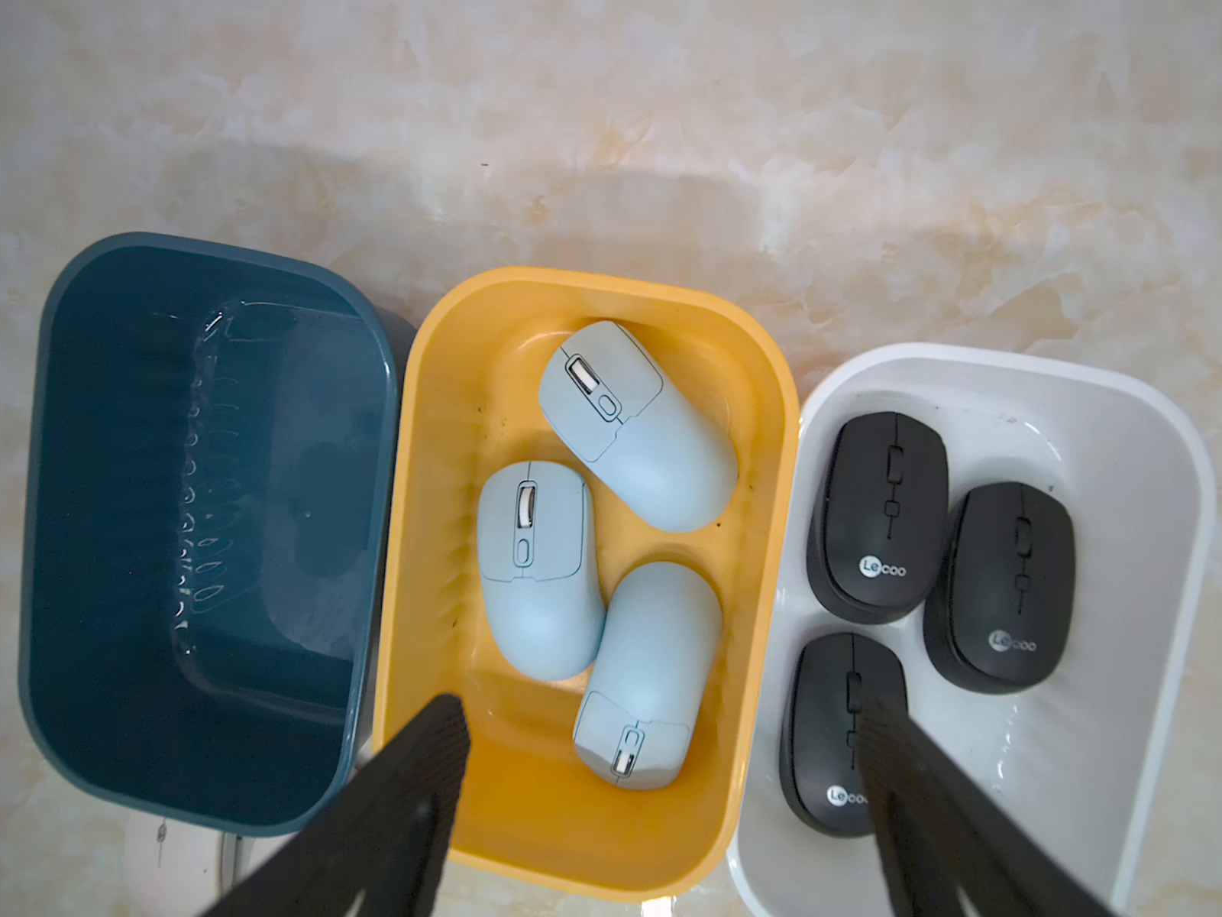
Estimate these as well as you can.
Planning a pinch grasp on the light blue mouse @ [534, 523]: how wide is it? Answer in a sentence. That'd be about 5.5 cm.
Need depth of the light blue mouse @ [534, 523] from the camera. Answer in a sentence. Its depth is about 24.7 cm.
